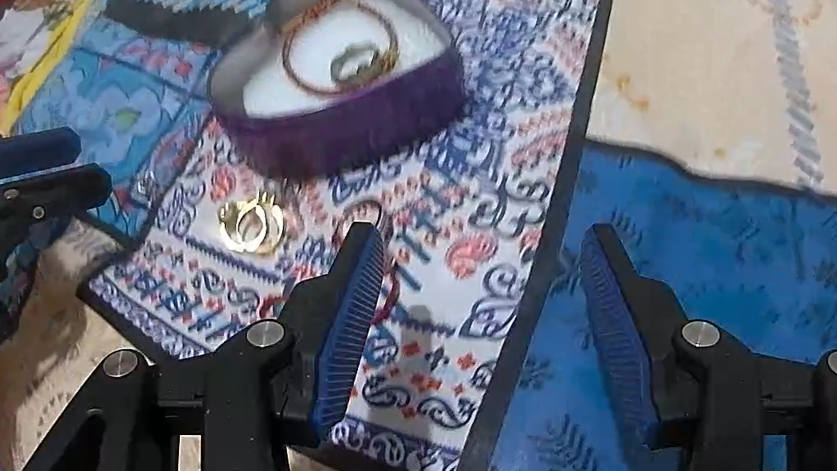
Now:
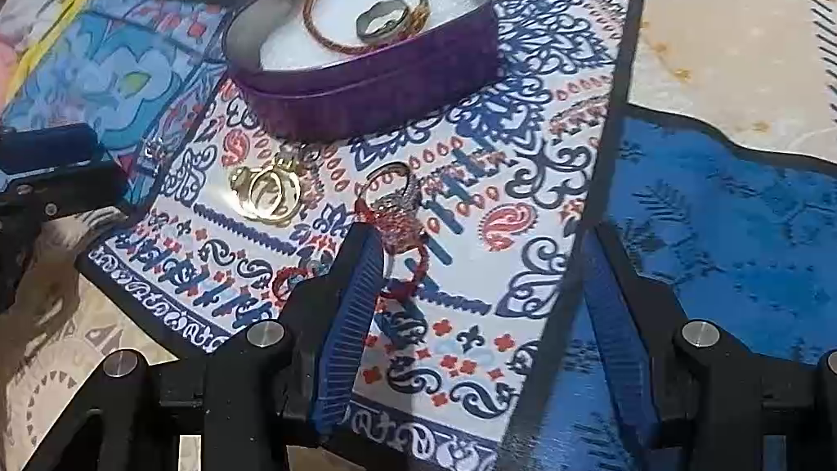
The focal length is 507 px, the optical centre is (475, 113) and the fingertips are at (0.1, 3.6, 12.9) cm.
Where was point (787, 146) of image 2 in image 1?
[743, 171]
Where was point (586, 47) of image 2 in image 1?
[548, 82]
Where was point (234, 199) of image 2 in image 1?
[223, 232]
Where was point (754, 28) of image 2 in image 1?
[714, 55]
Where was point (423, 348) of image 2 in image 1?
[394, 368]
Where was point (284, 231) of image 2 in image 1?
[269, 261]
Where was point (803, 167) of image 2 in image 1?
[758, 190]
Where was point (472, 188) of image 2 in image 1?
[438, 220]
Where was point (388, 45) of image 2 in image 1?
[360, 87]
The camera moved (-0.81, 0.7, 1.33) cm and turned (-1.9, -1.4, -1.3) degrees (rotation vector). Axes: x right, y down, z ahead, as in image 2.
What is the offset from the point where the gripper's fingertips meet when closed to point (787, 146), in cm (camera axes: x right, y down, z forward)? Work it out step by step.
In image 1: (743, 171)
Lens distortion: too large to triangulate
Depth by eye ≈ 16.6 cm
Right of the camera ≈ 11.9 cm
Down from the camera ≈ 1.3 cm
From the fingertips = (right, down, depth) - fingertips = (11.9, 1.3, 16.6) - (0.1, 3.6, 12.9) = (11.8, -2.3, 3.7) cm
Would the fingertips close on that exact spot? no
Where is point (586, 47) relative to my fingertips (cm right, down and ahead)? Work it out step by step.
In image 1: (548, 82)
Lens distortion: too large to triangulate
Depth by eye ≈ 19.9 cm
Right of the camera ≈ 4.5 cm
Down from the camera ≈ -2.7 cm
From the fingertips = (right, down, depth) - fingertips = (4.5, -2.7, 19.9) - (0.1, 3.6, 12.9) = (4.4, -6.3, 7.0) cm
Would the fingertips close on that exact spot? no
